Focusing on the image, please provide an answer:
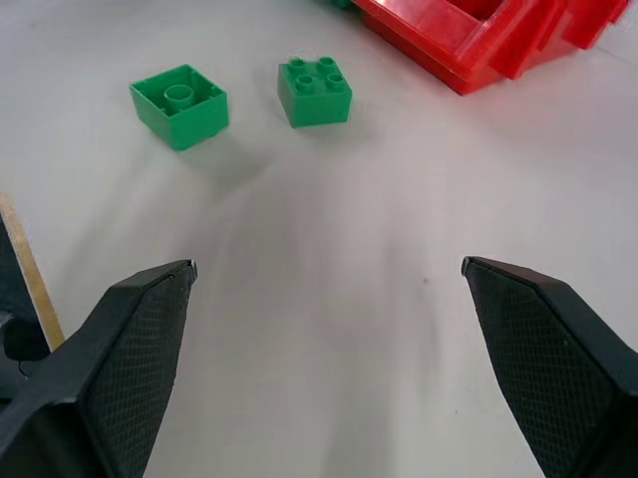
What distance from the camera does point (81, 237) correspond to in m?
0.157

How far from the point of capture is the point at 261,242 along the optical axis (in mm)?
165

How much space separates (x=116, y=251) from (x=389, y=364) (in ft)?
0.371

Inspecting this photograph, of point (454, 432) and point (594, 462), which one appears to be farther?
point (454, 432)

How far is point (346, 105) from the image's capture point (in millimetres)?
210

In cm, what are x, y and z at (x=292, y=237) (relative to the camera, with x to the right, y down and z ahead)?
(-0.9, 0.0, 16.8)

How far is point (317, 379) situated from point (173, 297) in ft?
0.218

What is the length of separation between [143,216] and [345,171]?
95 millimetres

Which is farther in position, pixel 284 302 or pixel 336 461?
pixel 284 302

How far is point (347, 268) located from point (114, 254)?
3.65 inches

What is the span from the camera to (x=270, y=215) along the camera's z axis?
0.572 ft

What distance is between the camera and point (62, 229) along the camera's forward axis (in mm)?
159

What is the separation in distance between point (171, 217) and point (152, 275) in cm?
9.0

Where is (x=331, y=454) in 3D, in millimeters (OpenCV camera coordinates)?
(6, 67, 121)

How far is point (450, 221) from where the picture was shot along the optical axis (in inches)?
7.14

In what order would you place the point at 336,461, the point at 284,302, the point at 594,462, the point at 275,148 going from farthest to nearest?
the point at 275,148, the point at 284,302, the point at 336,461, the point at 594,462

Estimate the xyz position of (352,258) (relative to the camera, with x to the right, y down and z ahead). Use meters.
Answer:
(0.016, 0.009, 0.164)

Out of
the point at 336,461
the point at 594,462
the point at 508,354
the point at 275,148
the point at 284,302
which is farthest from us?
the point at 275,148

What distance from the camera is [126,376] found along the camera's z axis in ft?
0.211

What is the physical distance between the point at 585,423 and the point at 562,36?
27.4 cm

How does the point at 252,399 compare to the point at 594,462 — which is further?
the point at 252,399

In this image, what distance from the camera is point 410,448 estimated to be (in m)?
0.124

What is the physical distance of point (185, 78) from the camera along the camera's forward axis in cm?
19.5
